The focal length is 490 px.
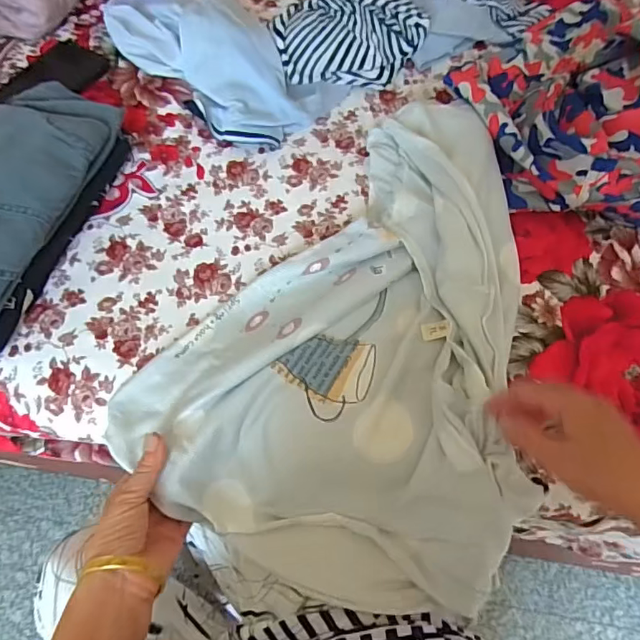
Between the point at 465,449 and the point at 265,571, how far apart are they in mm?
211

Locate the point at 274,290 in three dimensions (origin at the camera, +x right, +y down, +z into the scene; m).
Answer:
(-0.047, -0.030, 0.507)

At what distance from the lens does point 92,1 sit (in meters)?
0.74

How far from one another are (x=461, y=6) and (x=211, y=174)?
1.484 feet

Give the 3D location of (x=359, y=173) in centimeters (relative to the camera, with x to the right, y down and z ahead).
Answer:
(4.7, -17.4, 57.8)

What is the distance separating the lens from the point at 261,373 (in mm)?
453

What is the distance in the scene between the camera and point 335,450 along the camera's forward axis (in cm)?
43.7

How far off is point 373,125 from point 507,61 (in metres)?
0.22

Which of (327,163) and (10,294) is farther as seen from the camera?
(327,163)

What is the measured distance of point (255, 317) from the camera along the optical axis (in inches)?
19.35

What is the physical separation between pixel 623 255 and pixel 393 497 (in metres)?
0.37

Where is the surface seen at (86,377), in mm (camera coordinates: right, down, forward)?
(-216, 53, 465)

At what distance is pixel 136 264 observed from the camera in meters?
0.52

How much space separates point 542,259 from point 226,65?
1.438 feet

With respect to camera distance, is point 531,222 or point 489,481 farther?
point 531,222

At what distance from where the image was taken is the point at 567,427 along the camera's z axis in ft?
1.06

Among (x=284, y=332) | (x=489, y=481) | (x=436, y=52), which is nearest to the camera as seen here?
(x=489, y=481)

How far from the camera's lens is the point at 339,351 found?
47.0 cm

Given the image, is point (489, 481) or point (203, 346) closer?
point (489, 481)

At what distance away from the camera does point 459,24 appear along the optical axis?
69.1 centimetres

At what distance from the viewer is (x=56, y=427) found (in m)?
0.47

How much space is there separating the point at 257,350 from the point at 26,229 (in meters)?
0.24

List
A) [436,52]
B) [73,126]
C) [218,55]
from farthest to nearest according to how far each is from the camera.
1. [436,52]
2. [218,55]
3. [73,126]
